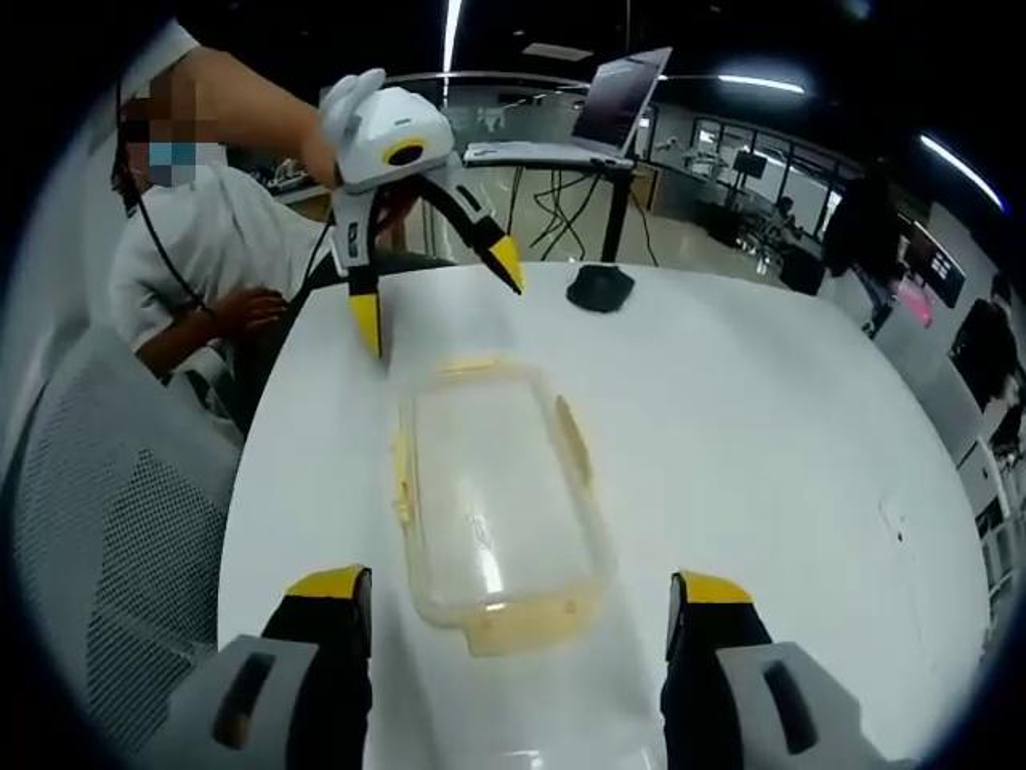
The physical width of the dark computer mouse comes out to two inches.
